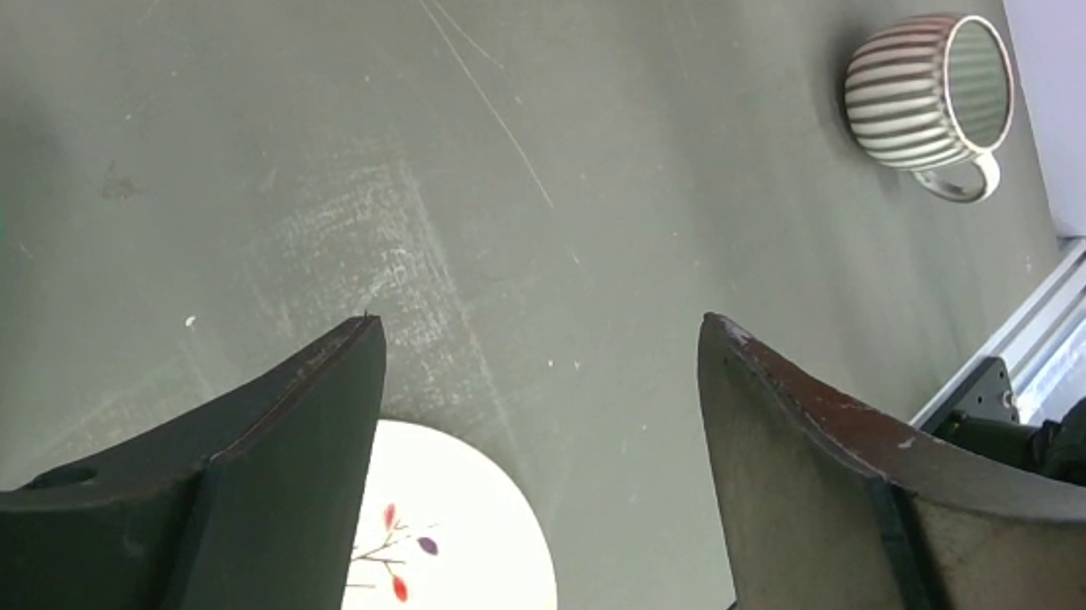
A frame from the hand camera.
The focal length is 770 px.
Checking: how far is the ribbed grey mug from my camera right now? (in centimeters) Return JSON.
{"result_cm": 46.1}
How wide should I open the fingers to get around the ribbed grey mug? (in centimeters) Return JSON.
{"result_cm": 11.0}
